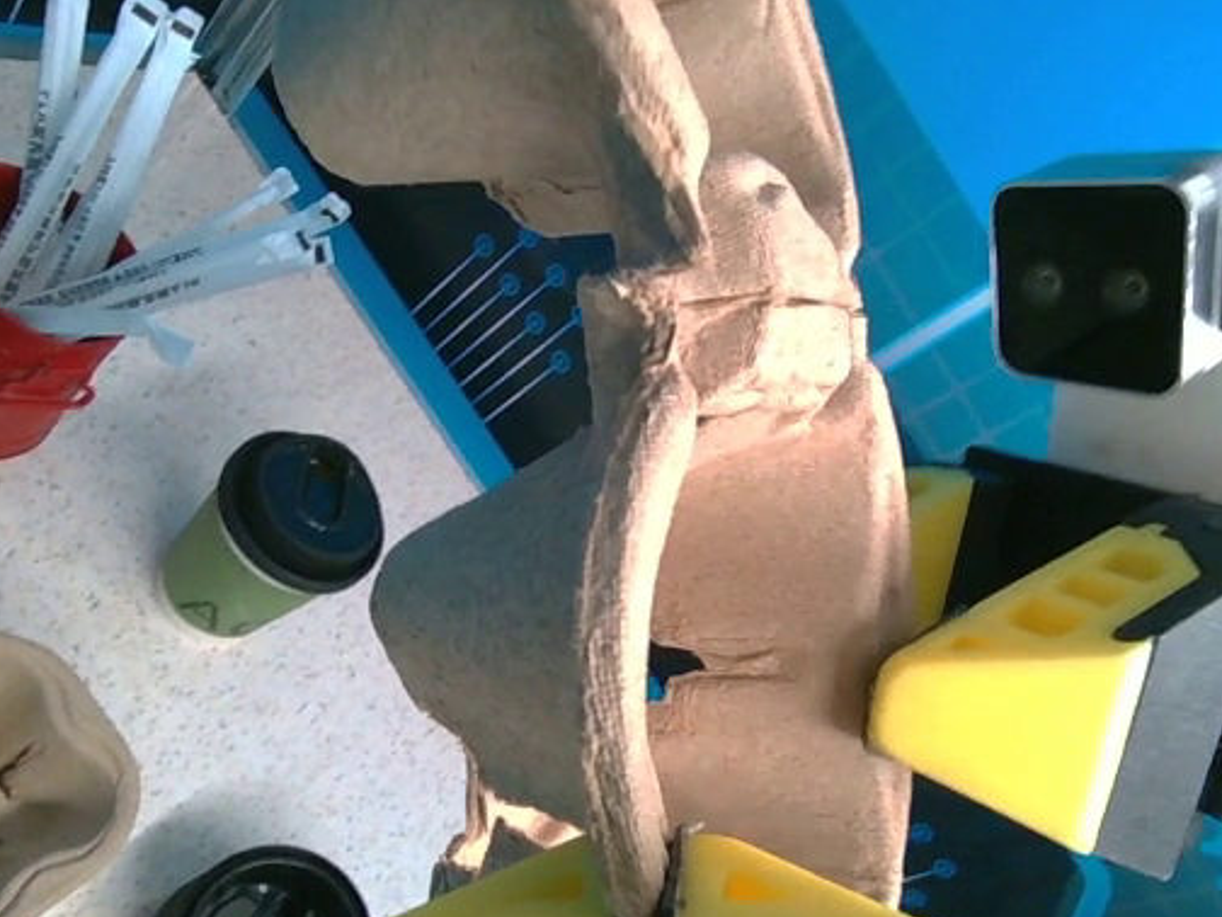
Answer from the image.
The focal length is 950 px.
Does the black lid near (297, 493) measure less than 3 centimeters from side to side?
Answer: nope
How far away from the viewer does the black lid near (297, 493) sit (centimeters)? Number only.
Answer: 46.5
